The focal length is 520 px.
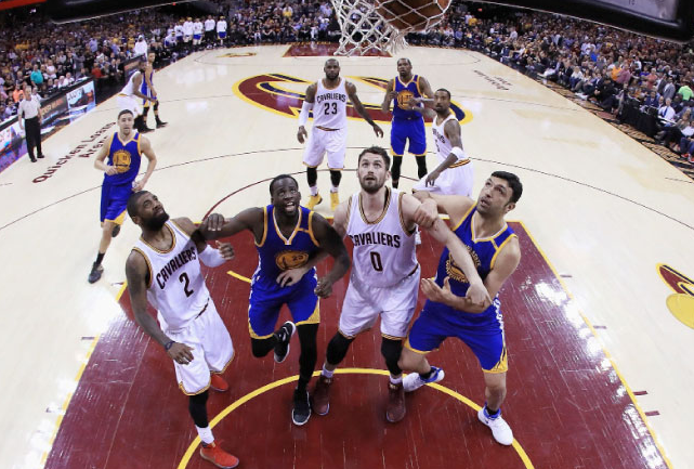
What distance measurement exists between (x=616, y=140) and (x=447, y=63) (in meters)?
8.63

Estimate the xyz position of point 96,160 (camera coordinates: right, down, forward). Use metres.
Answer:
(-2.78, -0.82, 5.74)

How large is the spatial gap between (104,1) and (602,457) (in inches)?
163

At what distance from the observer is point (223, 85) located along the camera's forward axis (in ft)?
48.0

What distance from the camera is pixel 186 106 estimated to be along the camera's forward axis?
492 inches

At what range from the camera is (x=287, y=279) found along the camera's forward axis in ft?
11.6

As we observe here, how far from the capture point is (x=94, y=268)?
5764mm

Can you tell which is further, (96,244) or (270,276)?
(96,244)

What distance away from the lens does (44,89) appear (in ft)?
45.9

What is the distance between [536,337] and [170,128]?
28.7 ft

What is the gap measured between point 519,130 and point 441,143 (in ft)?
19.5

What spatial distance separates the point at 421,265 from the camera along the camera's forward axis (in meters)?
5.95

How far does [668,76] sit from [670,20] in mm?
13657

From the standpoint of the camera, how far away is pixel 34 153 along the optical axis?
9383 mm

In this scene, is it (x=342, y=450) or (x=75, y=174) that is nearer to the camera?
(x=342, y=450)

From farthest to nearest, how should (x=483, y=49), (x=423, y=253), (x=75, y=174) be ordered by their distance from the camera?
(x=483, y=49)
(x=75, y=174)
(x=423, y=253)

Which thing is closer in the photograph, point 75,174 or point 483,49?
point 75,174

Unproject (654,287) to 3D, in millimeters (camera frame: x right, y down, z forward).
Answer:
(3418, 590, 5812)

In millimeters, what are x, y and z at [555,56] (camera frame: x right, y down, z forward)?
(7045, -5990, 17611)

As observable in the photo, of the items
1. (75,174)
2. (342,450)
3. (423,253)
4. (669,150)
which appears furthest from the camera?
(669,150)

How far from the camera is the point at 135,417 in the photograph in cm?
399

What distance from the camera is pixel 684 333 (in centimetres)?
511

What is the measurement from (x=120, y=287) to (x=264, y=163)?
400cm
